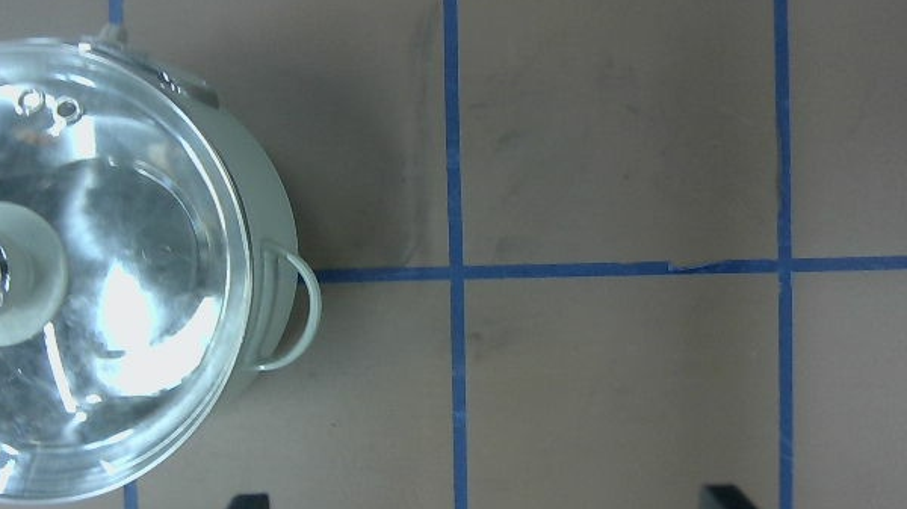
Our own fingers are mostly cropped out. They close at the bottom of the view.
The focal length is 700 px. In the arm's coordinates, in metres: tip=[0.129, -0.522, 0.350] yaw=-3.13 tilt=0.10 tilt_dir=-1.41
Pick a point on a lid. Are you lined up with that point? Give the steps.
Lid: at (95, 280)
Going straight down, the gripper lands at: (453, 329)
Gap right in the image ≈ -0.194 m
Gap up in the image ≈ 0.045 m
Image right, in the arm's axes = (cos(yaw), sin(yaw)) = (cos(-3.13), sin(-3.13)) = (-1.000, -0.012)
Image up, in the arm's axes = (-sin(yaw), cos(yaw)) = (0.012, -1.000)
Move = gap right × image right + gap up × image up = -0.194 × (-1.000, -0.012) + 0.045 × (0.012, -1.000) = (0.195, -0.043) m
Goal = tip + move = (0.129, -0.522) + (0.195, -0.043) = (0.324, -0.565) m
Distance to move = √(0.195² + (-0.043)²) = 0.200 m
Lined up (within 0.02 m)? 0.200 ≥ 0.02, so no
